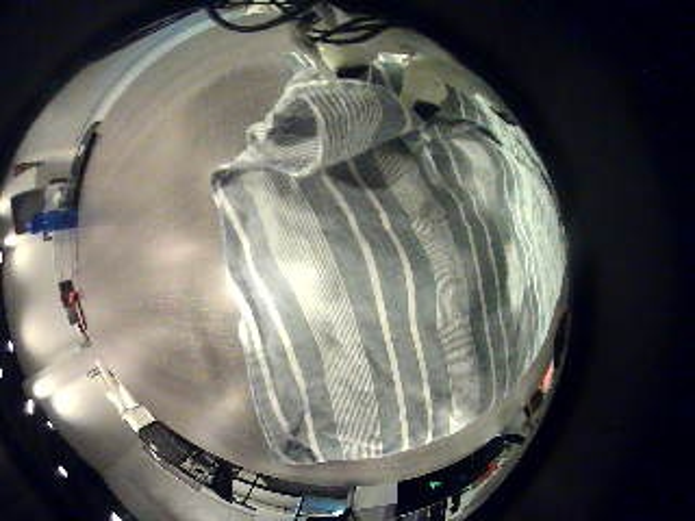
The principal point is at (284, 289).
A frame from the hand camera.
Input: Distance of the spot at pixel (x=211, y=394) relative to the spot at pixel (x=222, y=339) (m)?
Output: roughly 0.075 m
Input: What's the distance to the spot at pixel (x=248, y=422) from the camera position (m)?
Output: About 0.129 m from the camera.
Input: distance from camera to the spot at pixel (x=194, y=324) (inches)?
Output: Somewhere near 4.6 in.
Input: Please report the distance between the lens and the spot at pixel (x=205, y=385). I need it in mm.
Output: 134 mm from the camera.
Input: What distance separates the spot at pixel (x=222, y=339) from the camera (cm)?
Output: I'd say 11.1 cm.
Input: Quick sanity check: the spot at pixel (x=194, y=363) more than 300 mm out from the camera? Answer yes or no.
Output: no
